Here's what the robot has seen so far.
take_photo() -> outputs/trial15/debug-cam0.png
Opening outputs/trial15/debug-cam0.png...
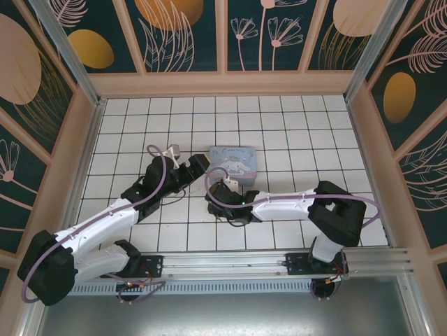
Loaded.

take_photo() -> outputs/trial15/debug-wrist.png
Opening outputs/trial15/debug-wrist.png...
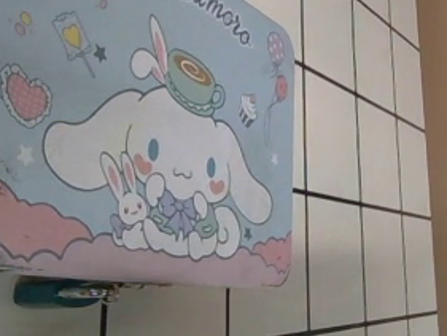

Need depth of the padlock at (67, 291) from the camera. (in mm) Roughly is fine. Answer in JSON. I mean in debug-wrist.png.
{"value_mm": 250}
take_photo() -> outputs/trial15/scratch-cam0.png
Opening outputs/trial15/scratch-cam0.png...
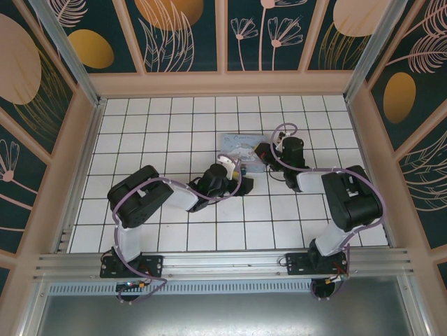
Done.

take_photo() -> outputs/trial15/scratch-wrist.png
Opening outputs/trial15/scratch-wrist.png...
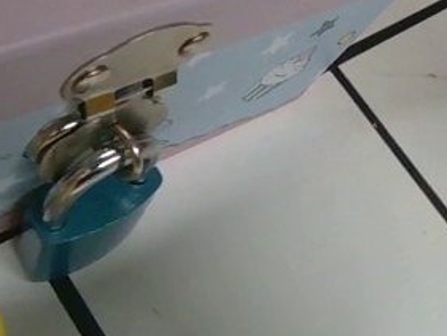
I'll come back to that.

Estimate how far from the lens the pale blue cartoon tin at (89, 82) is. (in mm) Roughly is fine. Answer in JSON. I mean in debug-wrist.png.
{"value_mm": 206}
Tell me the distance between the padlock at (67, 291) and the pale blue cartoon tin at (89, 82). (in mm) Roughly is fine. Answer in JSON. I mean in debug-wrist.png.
{"value_mm": 89}
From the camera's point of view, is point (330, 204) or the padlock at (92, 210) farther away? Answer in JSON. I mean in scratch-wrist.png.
{"value": "point (330, 204)"}
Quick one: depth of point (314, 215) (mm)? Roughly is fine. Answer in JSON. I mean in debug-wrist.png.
{"value_mm": 484}
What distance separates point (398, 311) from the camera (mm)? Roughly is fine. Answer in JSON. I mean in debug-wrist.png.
{"value_mm": 603}
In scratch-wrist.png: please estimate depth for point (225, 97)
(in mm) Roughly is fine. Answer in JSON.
{"value_mm": 129}
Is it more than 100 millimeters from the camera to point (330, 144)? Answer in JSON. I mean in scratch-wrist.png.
{"value": true}
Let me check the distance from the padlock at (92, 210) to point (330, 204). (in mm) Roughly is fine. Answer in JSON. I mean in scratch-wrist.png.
{"value_mm": 72}
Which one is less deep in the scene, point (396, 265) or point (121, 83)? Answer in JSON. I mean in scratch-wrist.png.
{"value": "point (121, 83)"}
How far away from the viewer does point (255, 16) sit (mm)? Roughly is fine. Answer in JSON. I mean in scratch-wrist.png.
{"value_mm": 90}
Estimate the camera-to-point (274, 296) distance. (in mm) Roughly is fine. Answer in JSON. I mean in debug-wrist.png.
{"value_mm": 427}
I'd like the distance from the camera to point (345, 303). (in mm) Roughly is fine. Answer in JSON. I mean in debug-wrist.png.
{"value_mm": 513}
